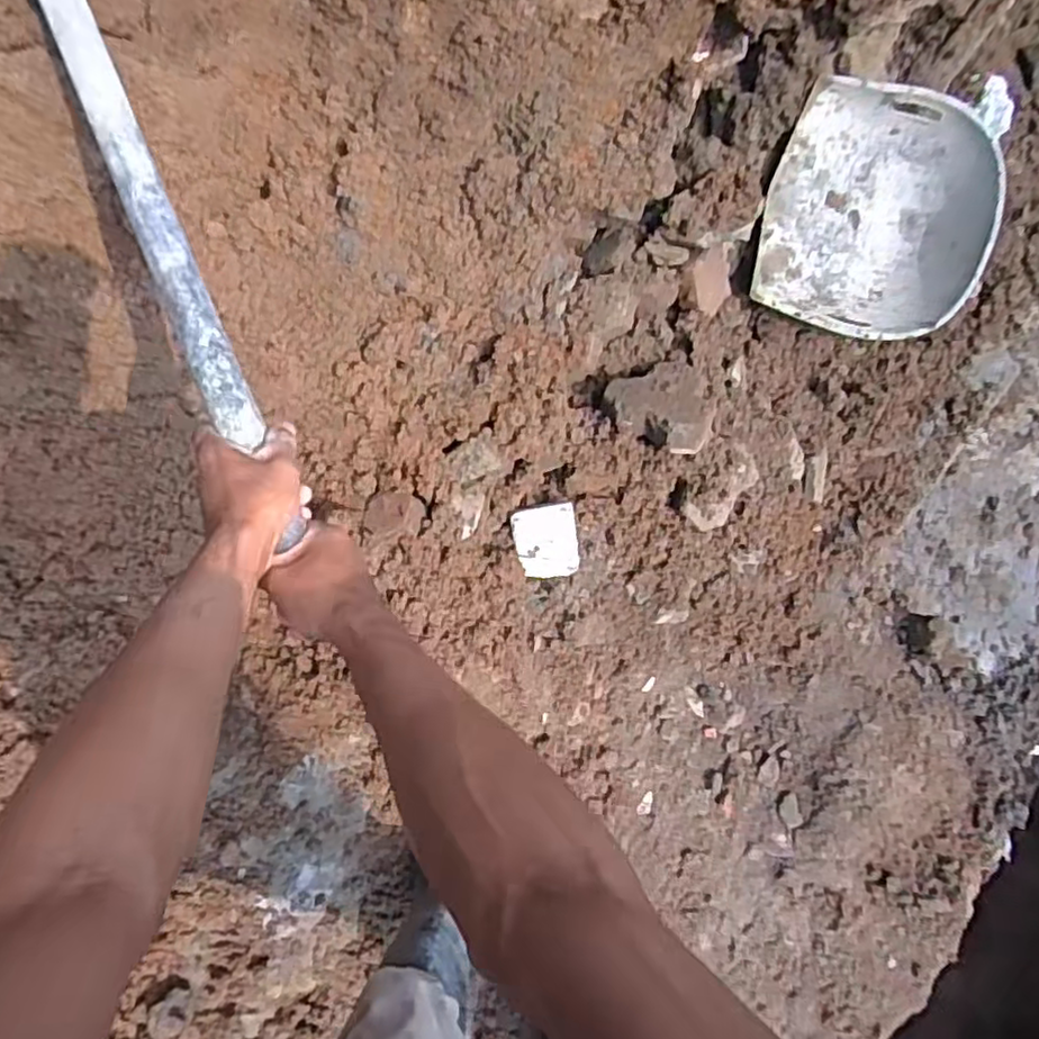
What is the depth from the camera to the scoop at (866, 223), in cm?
122.7
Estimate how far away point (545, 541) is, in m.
1.119
